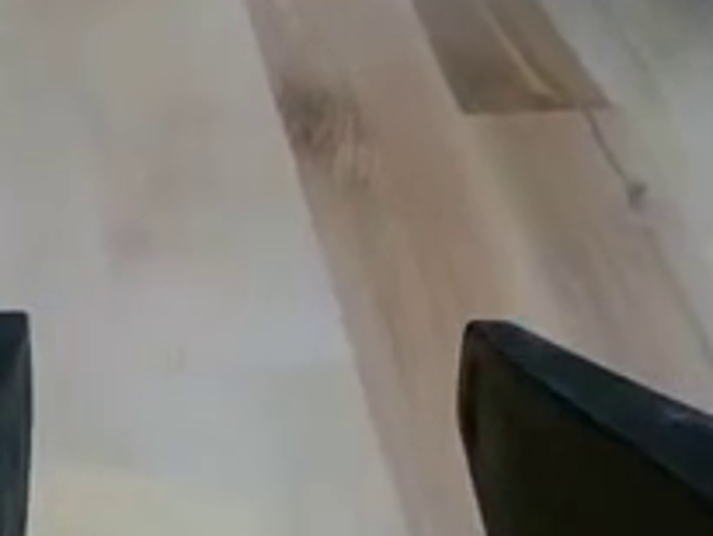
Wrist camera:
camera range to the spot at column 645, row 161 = 27.4 cm
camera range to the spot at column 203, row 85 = 24.8 cm
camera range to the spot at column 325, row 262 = 23.1 cm
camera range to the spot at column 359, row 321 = 22.5 cm
